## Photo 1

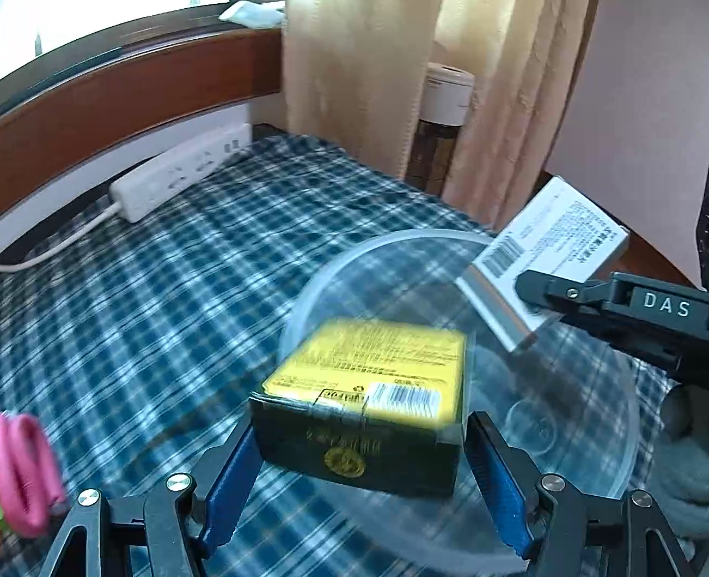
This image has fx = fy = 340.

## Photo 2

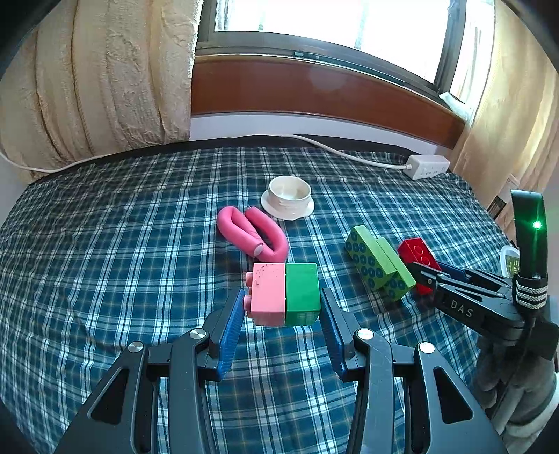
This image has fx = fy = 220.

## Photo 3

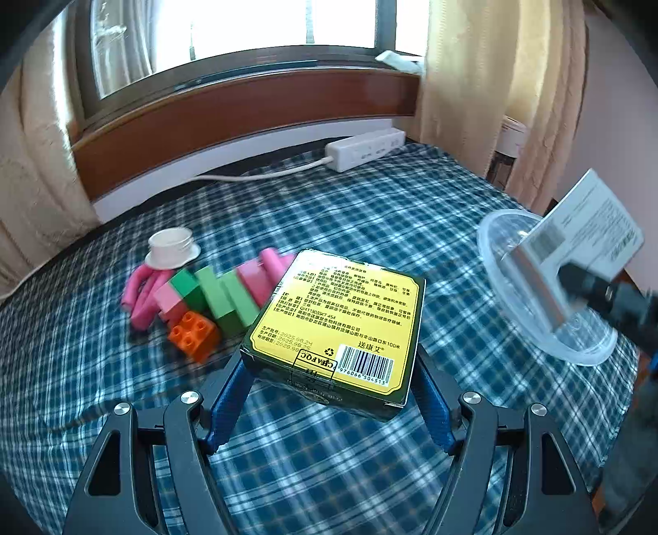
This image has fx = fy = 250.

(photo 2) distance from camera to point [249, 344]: 14.5 centimetres
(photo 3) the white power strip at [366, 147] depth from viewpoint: 37.9 centimetres
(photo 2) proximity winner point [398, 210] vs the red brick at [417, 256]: the red brick at [417, 256]
